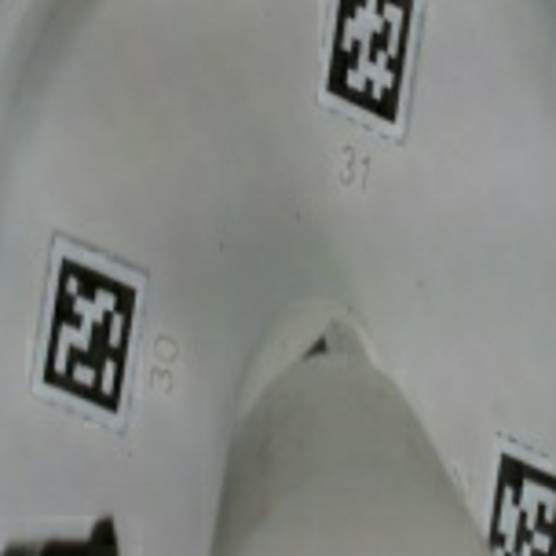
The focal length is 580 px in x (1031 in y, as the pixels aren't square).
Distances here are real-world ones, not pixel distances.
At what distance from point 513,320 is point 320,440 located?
0.345ft

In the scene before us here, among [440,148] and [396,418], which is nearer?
[396,418]

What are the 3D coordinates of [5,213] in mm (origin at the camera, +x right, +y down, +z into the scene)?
(-71, -9, 157)

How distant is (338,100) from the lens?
156 millimetres

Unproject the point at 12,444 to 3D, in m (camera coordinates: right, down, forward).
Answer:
(-0.070, 0.025, 0.159)

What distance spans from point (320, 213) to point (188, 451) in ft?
0.167

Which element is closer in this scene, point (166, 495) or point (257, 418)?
point (257, 418)

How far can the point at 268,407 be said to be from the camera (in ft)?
0.310

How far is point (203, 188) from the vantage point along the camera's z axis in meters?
0.157

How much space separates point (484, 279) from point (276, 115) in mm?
63

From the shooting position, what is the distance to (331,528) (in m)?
0.064

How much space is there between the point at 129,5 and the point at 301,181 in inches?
2.04

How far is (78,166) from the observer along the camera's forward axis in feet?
0.516

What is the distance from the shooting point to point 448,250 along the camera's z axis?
157 millimetres

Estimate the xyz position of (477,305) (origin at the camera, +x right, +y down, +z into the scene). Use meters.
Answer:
(0.056, 0.004, 0.158)

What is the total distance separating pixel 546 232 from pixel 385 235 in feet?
0.149

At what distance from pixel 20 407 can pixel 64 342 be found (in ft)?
0.049

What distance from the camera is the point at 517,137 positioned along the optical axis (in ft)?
0.512

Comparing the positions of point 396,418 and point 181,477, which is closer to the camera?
point 396,418

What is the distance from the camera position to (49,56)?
0.155 metres

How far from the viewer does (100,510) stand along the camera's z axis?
160mm
